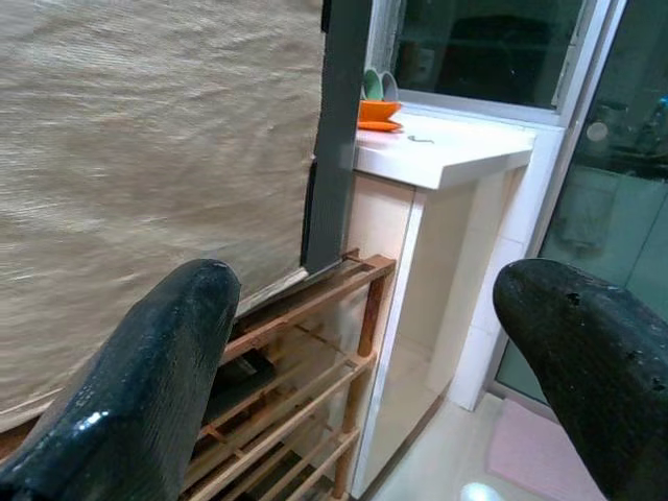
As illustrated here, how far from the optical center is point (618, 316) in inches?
2.63

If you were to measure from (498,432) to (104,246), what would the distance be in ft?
3.653

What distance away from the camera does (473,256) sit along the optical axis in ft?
3.001

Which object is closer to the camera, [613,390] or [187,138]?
[613,390]

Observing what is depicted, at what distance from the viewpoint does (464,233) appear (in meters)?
0.818

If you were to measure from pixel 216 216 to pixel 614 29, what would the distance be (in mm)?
956

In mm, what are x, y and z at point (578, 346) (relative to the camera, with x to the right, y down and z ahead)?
(43, 18, 73)

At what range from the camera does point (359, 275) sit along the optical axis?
2.054ft

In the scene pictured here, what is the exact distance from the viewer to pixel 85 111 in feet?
0.814

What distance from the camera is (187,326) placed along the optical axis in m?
0.072

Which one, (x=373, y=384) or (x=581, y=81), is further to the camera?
(x=581, y=81)

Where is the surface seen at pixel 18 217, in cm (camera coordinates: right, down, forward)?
(-18.1, -1.7, 23.8)

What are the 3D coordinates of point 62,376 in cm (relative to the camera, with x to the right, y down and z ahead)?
(-18.4, 8.8, 28.0)

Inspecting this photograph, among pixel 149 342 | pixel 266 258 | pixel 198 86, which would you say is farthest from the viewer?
pixel 266 258

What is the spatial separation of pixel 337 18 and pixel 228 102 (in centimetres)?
16.6

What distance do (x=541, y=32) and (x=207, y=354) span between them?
1107 mm

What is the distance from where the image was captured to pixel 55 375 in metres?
0.276

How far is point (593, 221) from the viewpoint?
103.1 centimetres

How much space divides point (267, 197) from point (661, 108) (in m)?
0.985

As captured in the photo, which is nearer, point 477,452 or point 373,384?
point 373,384

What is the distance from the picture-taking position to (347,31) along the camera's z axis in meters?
0.433

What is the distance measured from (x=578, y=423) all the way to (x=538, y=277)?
27 millimetres

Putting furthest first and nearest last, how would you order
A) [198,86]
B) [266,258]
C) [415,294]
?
[415,294]
[266,258]
[198,86]
